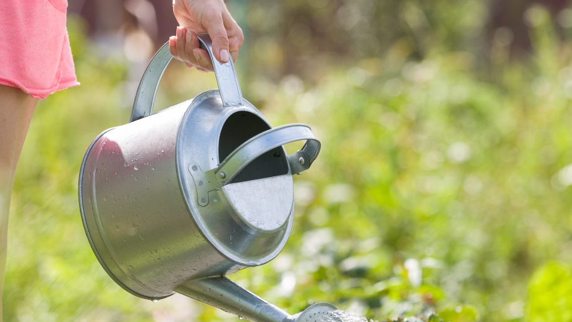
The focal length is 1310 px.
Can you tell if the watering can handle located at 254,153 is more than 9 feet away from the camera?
No
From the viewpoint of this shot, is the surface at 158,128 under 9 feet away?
Yes
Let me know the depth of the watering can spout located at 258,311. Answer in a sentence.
I'd estimate 5.5 feet.
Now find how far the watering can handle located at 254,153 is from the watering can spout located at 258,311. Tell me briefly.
About 0.7 feet apart.
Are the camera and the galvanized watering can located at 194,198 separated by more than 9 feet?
No
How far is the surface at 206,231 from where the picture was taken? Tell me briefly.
About 5.3 feet from the camera.
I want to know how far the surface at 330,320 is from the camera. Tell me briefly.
About 5.5 feet.
